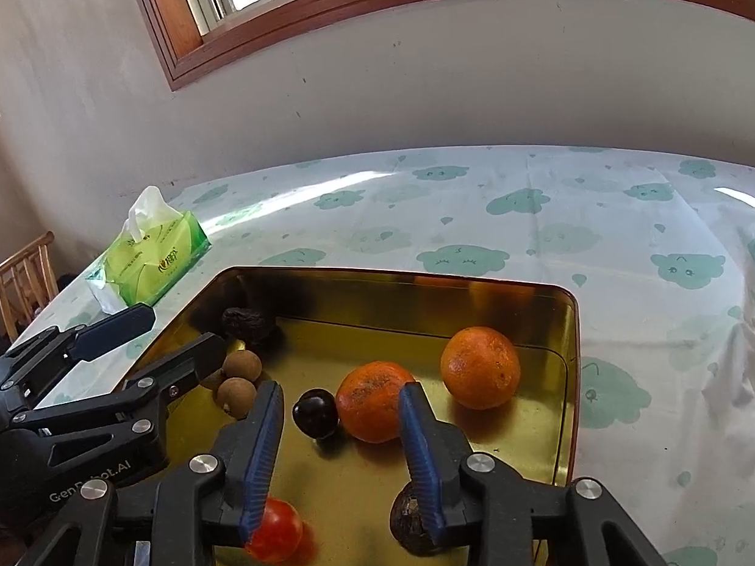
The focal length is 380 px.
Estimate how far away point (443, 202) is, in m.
0.36
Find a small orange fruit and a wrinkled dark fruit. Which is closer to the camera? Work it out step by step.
Small orange fruit: pixel (480, 361), depth: about 16.4 cm
Wrinkled dark fruit: pixel (243, 323), depth: about 25.1 cm
Comparison: 16.4 < 25.1
Closer: small orange fruit
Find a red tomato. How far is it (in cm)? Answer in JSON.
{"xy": [277, 535], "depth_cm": 13.3}
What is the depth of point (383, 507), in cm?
15.6
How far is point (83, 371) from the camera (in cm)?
31.4
